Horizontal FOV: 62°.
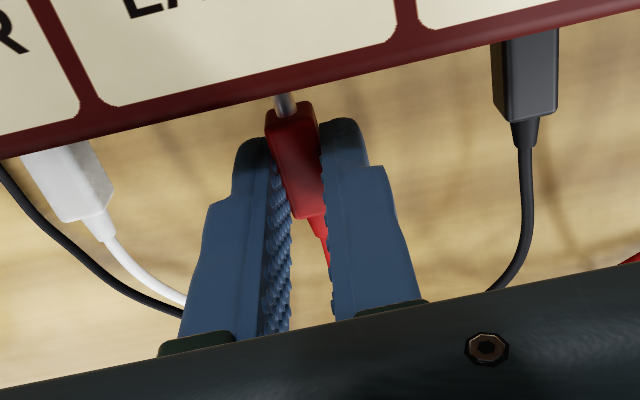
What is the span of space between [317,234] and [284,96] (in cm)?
4.4

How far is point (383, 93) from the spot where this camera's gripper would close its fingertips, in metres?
0.042

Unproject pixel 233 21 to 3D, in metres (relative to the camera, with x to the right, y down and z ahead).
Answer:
(-0.015, -0.031, 0.093)

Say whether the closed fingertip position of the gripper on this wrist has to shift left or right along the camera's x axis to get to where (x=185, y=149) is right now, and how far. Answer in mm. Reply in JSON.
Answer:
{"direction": "left", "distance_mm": 42}

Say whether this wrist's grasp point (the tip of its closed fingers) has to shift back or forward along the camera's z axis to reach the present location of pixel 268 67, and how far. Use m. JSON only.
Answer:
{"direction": "back", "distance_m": 0.055}

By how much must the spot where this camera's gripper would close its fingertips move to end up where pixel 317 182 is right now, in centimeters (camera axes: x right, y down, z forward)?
(0.4, 0.7, -1.0)

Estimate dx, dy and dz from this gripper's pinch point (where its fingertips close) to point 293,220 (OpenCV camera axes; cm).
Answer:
(-0.6, 2.0, 5.1)

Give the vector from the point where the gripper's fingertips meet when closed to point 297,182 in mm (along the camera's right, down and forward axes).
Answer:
(-1, 7, -11)

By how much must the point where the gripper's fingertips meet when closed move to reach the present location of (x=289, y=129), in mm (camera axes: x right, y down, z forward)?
(-3, -6, -19)

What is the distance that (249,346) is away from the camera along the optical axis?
0.220 ft

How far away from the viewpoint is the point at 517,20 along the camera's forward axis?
9.4 centimetres

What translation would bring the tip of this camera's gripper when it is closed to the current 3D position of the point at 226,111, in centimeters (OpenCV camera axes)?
(-2.7, -1.8, 2.5)

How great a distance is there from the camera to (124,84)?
9.8 centimetres

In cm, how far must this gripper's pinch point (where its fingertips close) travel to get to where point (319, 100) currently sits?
3.2

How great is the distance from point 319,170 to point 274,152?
1.3 centimetres

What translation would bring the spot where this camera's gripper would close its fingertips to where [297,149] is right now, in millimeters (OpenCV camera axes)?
(-1, -1, -16)

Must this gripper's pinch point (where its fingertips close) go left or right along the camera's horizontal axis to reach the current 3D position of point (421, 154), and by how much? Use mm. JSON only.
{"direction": "right", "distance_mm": 40}

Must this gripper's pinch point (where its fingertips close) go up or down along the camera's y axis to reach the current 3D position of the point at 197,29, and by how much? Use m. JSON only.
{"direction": "up", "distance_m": 0.018}

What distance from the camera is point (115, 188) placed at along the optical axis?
0.192m
